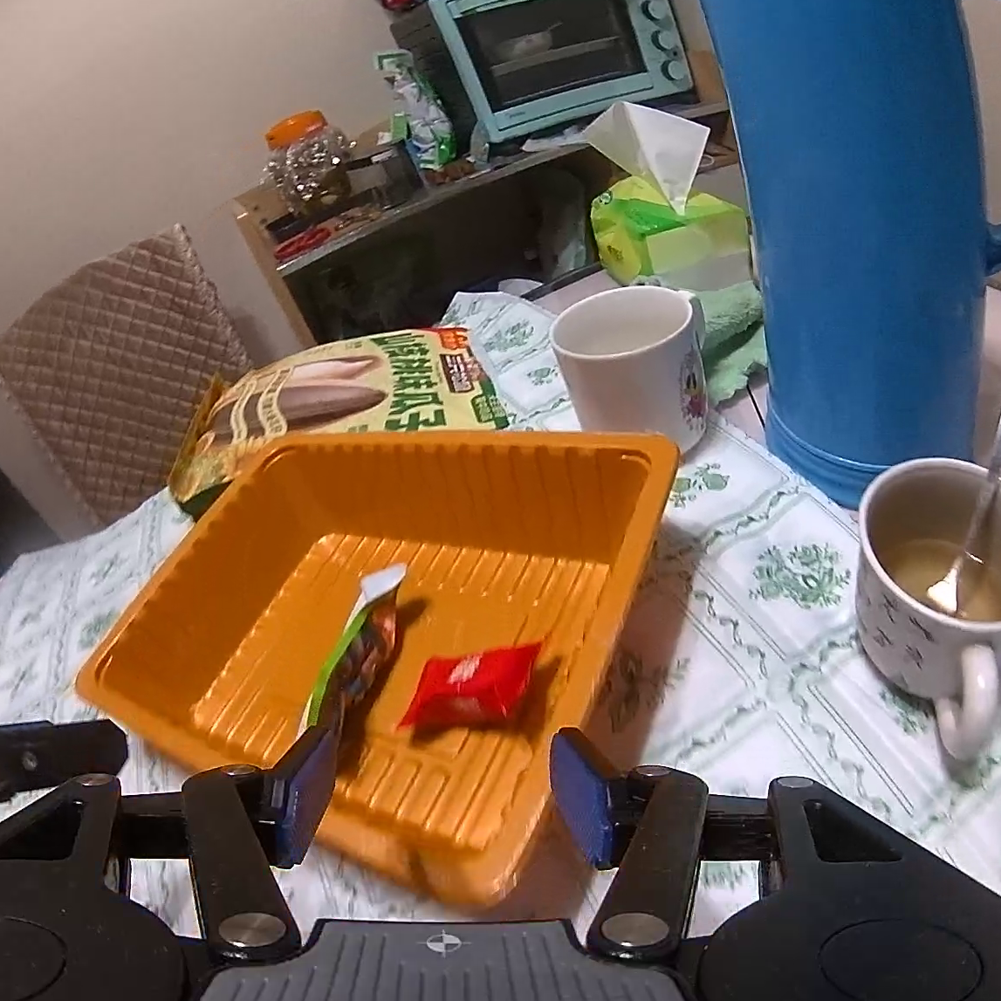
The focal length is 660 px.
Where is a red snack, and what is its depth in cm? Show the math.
Location: (476, 689)
Endpoints: (466, 656), (476, 724)
Size in pixels = sqrt((476 - 466)^2 + (724 - 656)^2) = 69 px
Physical size: about 3.0 cm
Depth = focal length * physical size / size in pixels = 660 * 3.0 / 69 = 28.7 cm
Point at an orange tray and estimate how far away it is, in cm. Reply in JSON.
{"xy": [519, 535], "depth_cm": 34.8}
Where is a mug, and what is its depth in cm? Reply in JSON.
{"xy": [935, 657], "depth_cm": 18.3}
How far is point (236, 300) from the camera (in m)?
1.22
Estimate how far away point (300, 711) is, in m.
0.34
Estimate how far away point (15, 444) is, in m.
1.21
